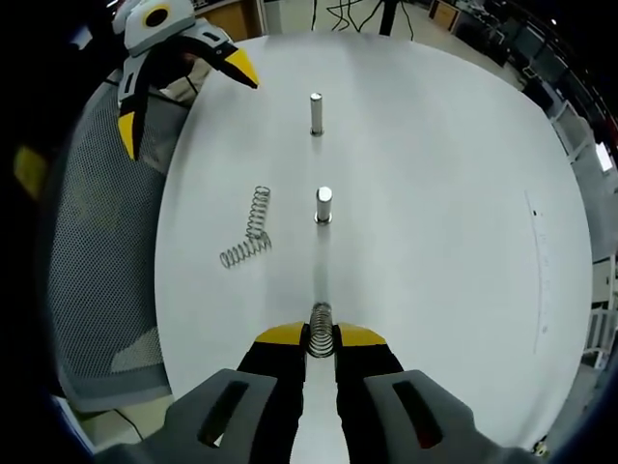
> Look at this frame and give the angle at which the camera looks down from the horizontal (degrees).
76 deg
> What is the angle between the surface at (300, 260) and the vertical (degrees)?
90 deg
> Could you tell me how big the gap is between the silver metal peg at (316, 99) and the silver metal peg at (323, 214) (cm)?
9.8 centimeters
